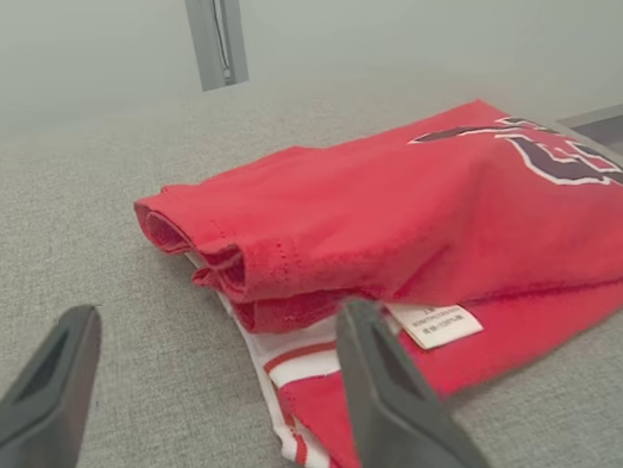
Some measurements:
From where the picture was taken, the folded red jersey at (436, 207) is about 215 millimetres away.
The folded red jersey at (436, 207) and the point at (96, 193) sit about 208 millimetres from each other.
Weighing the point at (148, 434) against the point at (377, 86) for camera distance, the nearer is the point at (148, 434).
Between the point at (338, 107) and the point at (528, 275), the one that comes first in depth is the point at (528, 275).
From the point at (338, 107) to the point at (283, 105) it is 42 millimetres.
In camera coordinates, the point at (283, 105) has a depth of 443 millimetres.
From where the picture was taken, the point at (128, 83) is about 766 millimetres away.
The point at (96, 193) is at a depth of 334 millimetres.
